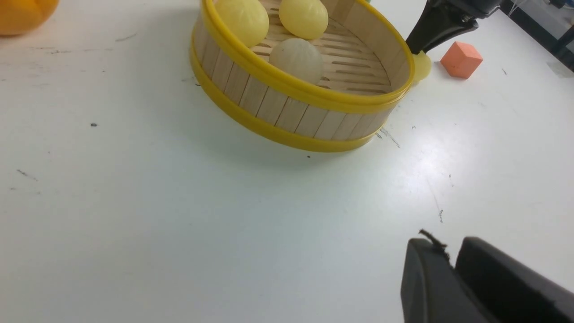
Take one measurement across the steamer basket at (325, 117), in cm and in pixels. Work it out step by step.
True span: about 21.7 cm
Edges: (195, 75), (412, 75)
Apparent span = 412 - 195 = 217 px
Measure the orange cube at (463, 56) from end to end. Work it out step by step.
True span: about 4.9 cm
Edges: (450, 74), (472, 46)
Apparent span = sqrt((472 - 450)^2 + (74 - 46)^2) = 36 px
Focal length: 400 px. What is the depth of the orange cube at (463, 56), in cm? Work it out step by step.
Distance = focal length * true span / apparent span = 400 * 4.9 / 36 = 54.4 cm
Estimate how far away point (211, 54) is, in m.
0.356
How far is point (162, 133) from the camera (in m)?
0.328
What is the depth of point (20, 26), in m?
0.316
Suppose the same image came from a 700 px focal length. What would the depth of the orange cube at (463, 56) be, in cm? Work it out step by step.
Distance = focal length * true span / apparent span = 700 * 4.9 / 36 = 95.3 cm
